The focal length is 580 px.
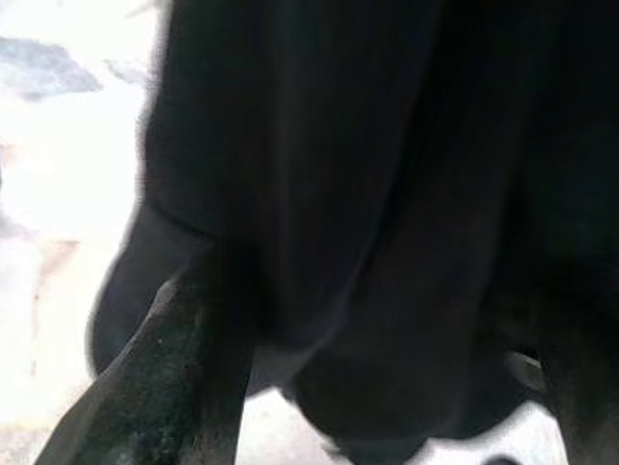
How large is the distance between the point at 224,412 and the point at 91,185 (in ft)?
2.80

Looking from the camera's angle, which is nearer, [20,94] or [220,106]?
[220,106]

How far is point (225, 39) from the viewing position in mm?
77

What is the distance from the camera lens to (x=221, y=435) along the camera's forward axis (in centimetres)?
7.0

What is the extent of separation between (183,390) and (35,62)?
3.360ft

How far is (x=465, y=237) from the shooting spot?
0.282 feet

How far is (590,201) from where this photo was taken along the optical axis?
8.5cm

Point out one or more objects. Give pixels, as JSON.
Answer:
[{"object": "cloth", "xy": [368, 152]}]

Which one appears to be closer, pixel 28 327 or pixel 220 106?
pixel 220 106

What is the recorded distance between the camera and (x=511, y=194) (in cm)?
8.3

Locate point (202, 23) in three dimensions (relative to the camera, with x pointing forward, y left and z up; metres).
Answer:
(0.079, 0.014, 0.027)

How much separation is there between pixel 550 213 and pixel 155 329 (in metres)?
0.06

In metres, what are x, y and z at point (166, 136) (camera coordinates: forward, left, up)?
(0.094, 0.022, 0.015)

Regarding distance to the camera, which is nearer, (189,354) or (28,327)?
(189,354)

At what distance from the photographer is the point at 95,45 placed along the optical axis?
98.3cm

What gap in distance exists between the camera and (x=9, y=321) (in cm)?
75.8

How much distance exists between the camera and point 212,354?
0.227ft

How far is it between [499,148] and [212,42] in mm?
41
